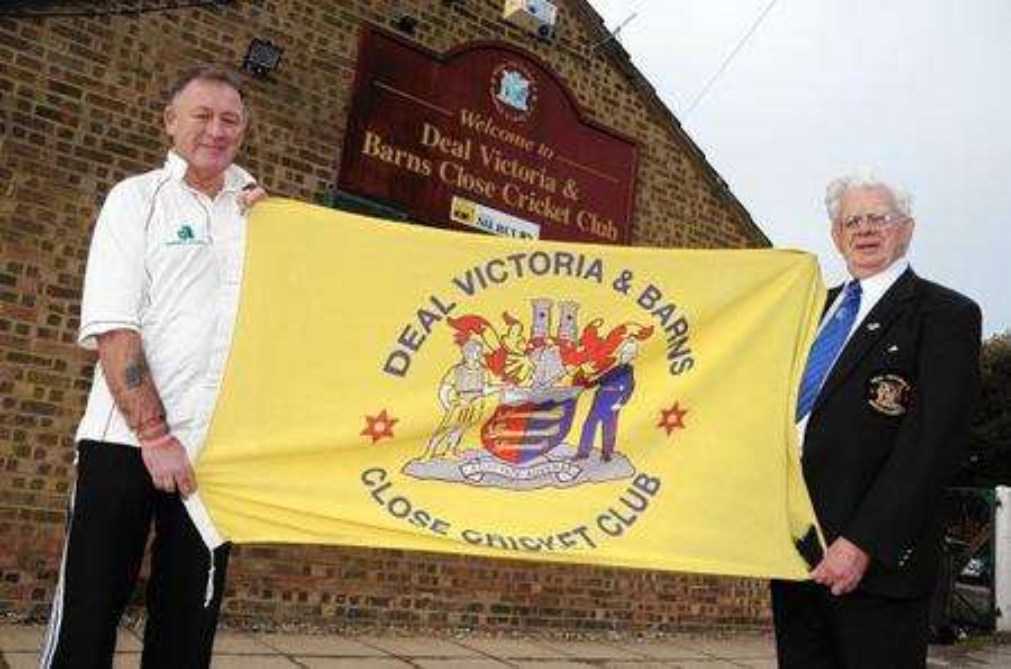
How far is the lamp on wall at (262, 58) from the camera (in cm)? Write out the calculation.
Endpoints: (270, 40), (255, 77)
Physical size: about 24.8 cm
Size in pixels = sqrt((270 - 255)^2 + (77 - 40)^2) = 40 px
Focal length: about 980 px
Depth = focal length * physical size / size in pixels = 980 * 24.8 / 40 = 607.6 cm
